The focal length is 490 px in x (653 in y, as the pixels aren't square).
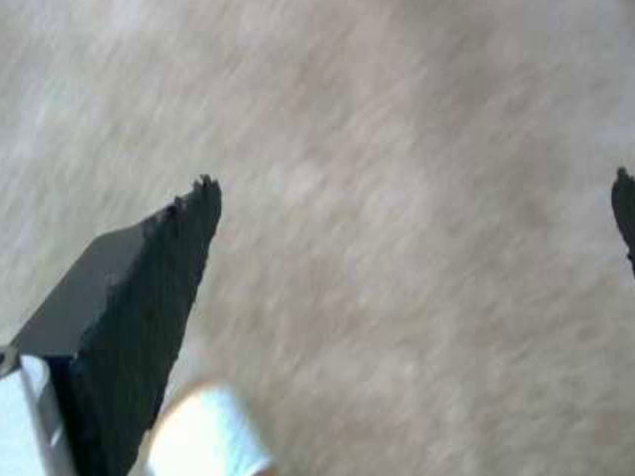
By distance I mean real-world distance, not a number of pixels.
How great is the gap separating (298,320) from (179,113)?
19.9 centimetres

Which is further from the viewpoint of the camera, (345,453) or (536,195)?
(536,195)

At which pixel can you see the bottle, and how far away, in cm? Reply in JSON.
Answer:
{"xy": [199, 457], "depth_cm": 26.3}

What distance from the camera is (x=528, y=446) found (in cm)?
31.4

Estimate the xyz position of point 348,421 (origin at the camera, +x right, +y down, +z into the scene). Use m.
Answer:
(0.022, 0.090, 0.325)

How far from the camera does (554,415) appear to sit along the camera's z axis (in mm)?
323

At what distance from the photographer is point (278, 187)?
42.0 cm

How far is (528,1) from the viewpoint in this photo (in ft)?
1.844

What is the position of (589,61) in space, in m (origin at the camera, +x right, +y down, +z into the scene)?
(0.308, -0.150, 0.508)

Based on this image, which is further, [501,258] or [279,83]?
[279,83]

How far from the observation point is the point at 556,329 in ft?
1.160

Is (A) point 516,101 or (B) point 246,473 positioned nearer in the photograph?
(B) point 246,473

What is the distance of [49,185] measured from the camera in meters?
0.419

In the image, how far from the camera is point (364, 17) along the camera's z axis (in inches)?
21.25

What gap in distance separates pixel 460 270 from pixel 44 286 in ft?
1.003

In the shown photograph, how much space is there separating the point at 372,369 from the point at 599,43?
1.379 ft

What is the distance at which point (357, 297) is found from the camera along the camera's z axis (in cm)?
36.9

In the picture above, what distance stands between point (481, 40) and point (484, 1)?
0.063 metres
